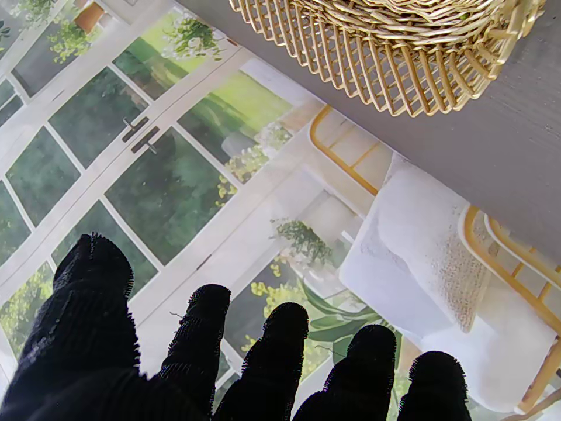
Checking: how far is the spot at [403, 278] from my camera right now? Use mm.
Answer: 502 mm.
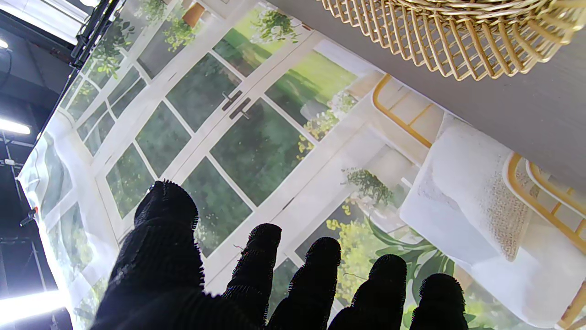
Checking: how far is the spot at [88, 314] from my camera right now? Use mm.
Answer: 748 mm.
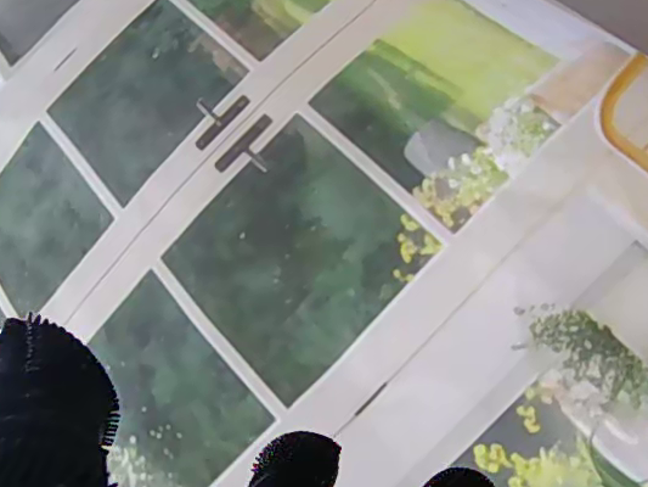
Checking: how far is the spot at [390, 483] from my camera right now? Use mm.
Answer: 535 mm.
